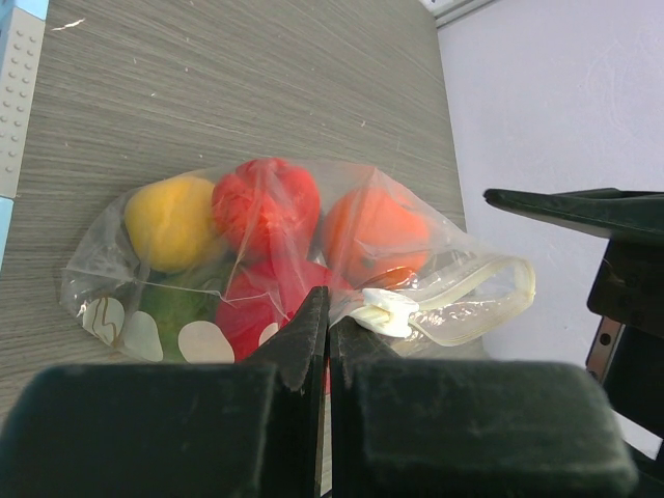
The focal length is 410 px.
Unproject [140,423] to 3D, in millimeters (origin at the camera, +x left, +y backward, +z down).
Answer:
(15, -31, 13)

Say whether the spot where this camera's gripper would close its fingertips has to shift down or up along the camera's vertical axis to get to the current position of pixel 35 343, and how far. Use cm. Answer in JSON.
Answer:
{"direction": "down", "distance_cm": 3.4}

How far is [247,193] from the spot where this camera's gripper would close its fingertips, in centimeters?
11.4

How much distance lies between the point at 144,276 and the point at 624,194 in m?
0.26

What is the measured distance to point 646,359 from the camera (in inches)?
7.25

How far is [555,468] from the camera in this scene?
0.03 m

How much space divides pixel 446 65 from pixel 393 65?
0.29 m

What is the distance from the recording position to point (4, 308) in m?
0.21

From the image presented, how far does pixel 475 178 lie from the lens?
0.81 meters

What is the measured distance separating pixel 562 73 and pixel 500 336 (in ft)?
1.63

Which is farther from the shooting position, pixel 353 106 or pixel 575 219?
pixel 353 106

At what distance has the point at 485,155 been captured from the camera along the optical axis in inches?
31.64

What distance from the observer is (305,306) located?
0.12 meters

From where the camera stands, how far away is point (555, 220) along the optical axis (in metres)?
0.17

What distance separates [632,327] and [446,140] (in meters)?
0.63

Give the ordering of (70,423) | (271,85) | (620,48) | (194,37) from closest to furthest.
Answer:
(70,423) < (194,37) < (271,85) < (620,48)

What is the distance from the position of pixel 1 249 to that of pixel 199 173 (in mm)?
139

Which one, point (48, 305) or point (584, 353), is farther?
point (584, 353)

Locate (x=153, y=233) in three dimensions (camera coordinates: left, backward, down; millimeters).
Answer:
(108, -243, -10)

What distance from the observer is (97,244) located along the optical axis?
0.809 feet

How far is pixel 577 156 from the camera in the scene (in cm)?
70.9

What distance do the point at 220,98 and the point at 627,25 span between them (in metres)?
0.71

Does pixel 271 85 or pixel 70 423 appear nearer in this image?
pixel 70 423

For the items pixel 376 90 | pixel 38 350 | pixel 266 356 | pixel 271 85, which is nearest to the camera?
pixel 266 356

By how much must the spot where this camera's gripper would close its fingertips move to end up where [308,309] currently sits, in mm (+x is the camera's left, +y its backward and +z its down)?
(5, 32, 0)

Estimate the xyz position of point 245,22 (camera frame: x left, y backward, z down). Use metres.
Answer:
(0.083, -0.383, -0.217)

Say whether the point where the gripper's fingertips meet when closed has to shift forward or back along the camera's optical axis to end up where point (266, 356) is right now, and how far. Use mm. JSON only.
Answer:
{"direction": "back", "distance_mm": 65}
